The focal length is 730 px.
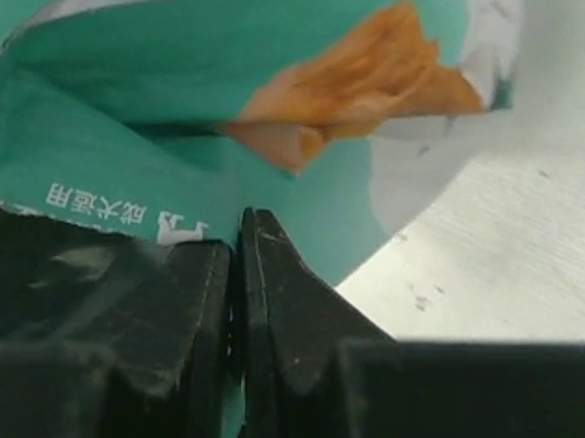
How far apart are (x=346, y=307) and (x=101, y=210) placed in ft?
0.15

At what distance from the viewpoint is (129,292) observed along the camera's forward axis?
97mm

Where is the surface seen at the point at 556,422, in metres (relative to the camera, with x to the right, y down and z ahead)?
(0.011, 0.009, 0.033)

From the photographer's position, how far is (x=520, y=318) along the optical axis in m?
0.44

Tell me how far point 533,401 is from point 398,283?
0.45 meters

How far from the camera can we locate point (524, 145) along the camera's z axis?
1.355ft

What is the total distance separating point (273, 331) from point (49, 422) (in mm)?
52

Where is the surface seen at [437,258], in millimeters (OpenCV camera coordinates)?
(88, 23, 459)

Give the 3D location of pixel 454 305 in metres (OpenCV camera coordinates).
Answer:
(0.097, 0.051, 0.459)

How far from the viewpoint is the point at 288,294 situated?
3.79 inches

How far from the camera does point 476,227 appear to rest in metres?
0.44

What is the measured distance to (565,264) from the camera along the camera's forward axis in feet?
1.36

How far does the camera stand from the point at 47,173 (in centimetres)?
11.3

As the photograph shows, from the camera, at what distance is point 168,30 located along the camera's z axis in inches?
5.35

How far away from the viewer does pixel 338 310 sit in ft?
0.30

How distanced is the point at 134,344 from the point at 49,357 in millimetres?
45
